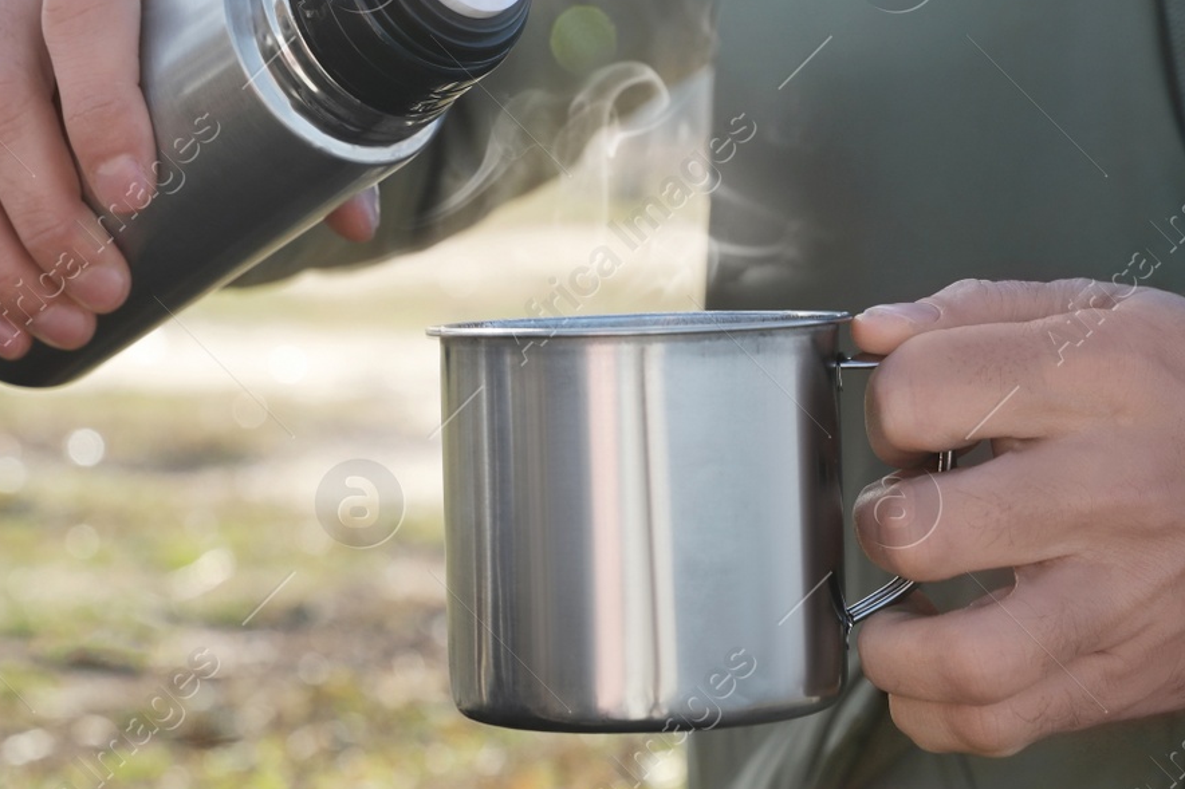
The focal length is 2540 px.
### Looking at this photo, what's the depth of the thermos, in cm? No need to be exact.
about 54cm

### Find the distance between the thermos located at (292,82) and the stainless steel mug located at (645,517). [cm] No need to be exact.
about 12cm

### What's the camera's distance to the stainless steel mug, in cm? No need to be exact.
about 50cm

### Estimate the camera's range to the spot at (519,449). [cm] No need to be exact.
about 51cm

### does the spot at (136,127) sit further than 37cm away from the lens
(Y/N)
Y

